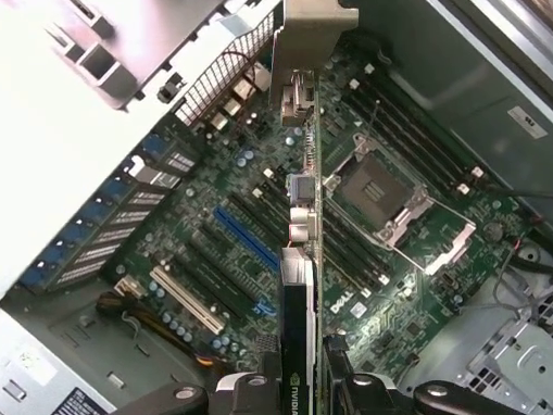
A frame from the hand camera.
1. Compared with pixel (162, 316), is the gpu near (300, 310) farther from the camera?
no
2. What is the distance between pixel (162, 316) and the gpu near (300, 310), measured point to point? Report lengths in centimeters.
Looks like 30.6 centimeters.
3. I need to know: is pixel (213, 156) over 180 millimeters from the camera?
yes
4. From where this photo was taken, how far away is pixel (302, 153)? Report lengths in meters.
About 0.412 meters from the camera.
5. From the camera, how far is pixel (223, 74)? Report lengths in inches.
It's 13.7 inches away.
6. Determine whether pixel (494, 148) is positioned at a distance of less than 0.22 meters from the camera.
no
